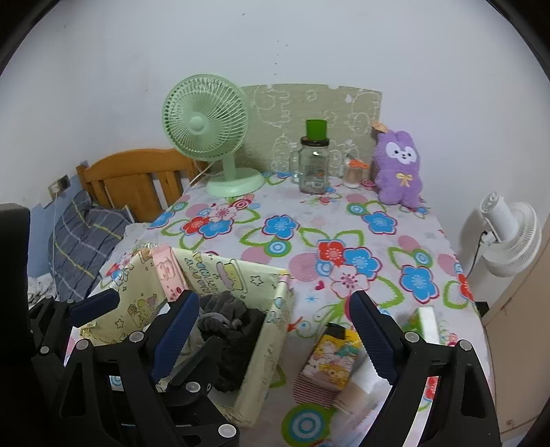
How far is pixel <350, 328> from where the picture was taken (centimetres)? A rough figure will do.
That's 25 centimetres.
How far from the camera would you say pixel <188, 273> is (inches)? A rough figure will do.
About 10 inches from the camera.
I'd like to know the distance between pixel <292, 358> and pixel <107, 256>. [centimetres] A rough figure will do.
I get 86 centimetres.
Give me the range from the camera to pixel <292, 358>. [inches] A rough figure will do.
Roughly 9 inches.
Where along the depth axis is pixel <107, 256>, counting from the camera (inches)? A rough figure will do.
Around 27 inches.
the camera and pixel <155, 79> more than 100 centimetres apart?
No
